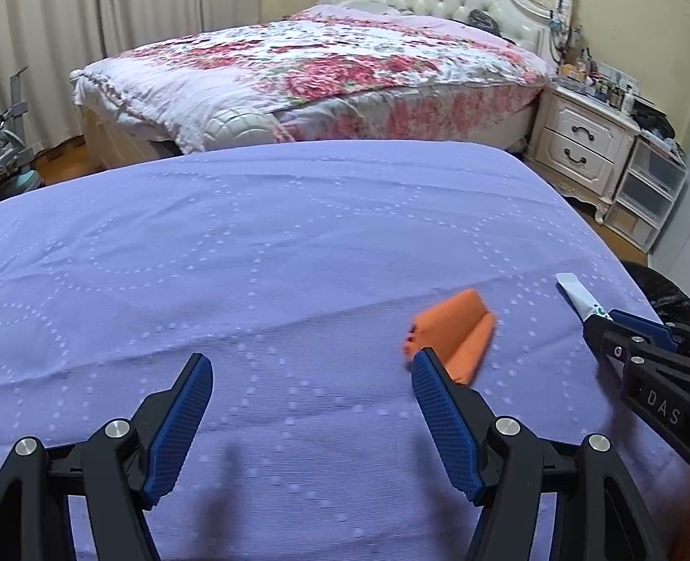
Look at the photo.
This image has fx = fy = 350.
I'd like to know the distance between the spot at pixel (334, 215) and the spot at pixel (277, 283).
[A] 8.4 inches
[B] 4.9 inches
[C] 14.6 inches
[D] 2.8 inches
[D]
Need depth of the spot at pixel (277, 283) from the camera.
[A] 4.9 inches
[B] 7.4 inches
[B]
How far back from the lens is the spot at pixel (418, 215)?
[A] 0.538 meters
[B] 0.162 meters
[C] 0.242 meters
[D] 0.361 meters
[C]
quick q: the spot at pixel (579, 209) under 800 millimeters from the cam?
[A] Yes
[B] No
[B]
